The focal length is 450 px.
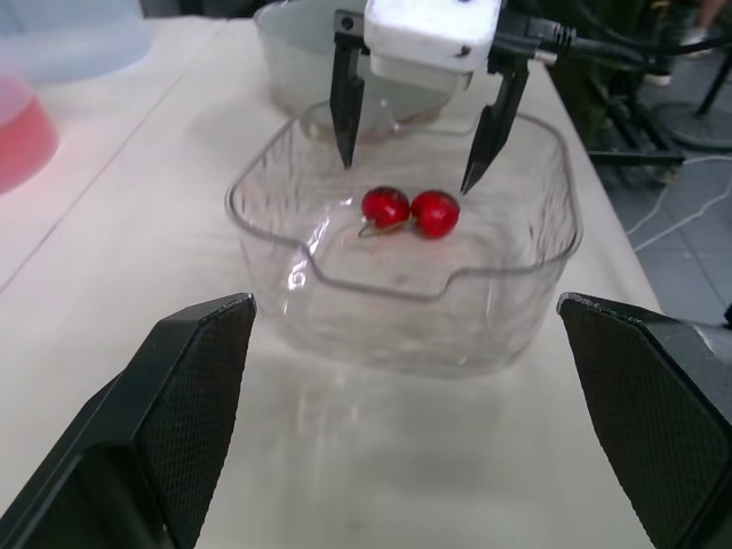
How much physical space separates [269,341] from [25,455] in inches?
4.65

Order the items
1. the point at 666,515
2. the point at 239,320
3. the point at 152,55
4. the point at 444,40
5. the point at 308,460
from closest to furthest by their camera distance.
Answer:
the point at 666,515 → the point at 239,320 → the point at 444,40 → the point at 308,460 → the point at 152,55

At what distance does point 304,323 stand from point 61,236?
0.197 meters

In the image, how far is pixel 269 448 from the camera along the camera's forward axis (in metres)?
0.202

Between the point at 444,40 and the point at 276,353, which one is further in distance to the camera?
the point at 276,353

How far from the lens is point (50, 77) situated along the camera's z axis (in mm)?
478

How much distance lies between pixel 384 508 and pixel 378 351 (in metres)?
0.078

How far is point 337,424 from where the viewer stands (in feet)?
0.689

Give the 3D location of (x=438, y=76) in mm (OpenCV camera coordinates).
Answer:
(27, -74, 165)

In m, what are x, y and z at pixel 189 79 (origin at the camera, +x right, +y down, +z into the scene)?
(-0.194, -0.216, 0.489)

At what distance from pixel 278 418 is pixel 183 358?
0.513 feet

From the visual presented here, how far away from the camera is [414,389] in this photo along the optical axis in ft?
0.731

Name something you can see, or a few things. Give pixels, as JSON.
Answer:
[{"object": "pale basin", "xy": [293, 40]}]

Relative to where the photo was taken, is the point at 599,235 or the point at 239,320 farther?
the point at 599,235

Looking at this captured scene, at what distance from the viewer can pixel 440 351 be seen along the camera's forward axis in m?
0.237

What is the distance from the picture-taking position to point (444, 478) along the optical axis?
0.629 feet

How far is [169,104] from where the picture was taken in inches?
17.64

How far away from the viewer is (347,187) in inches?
13.25
